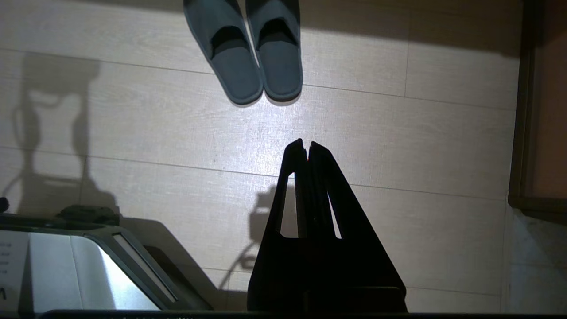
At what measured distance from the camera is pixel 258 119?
0.586 metres

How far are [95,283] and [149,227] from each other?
247mm

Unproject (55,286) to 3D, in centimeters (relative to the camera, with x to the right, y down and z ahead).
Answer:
(-25.9, 14.4, 32.1)

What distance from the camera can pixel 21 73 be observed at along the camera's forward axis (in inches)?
22.49

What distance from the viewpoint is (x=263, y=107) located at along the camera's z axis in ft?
1.931

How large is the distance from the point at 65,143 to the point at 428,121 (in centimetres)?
74.5

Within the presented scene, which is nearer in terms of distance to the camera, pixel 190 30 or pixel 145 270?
pixel 145 270

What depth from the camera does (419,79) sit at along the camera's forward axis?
604 millimetres

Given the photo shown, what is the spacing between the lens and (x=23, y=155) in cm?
56.2

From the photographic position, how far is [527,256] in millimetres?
591

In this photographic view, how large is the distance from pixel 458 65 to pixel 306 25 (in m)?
0.338

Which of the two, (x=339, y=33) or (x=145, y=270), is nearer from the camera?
(x=145, y=270)

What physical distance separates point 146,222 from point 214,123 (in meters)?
0.238

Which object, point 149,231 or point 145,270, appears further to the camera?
point 149,231

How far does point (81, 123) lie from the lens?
571 millimetres

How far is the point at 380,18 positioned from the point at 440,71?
0.171m

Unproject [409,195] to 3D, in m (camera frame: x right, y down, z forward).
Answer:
(0.259, 0.073, 0.588)

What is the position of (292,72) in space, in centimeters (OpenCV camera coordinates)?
(1.7, -17.4, 57.2)

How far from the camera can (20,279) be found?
319 millimetres

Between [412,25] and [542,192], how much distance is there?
41.9 cm

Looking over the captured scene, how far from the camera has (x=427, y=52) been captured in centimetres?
60.8
